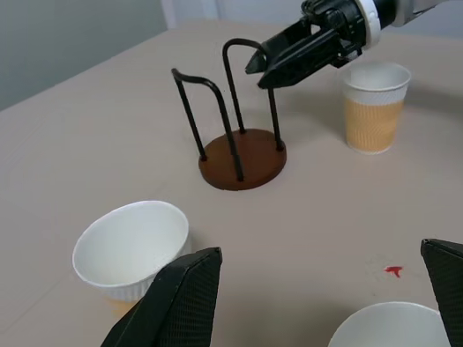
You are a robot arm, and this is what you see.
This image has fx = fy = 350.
Moving the paper cup away from the photo's centre by pulling: which side is the puller on, right or left?
(A) left (B) right
Answer: B
Left or right: which direction should I push the paper cup to widen its gap from the photo's centre line?
(A) right (B) left
Answer: A
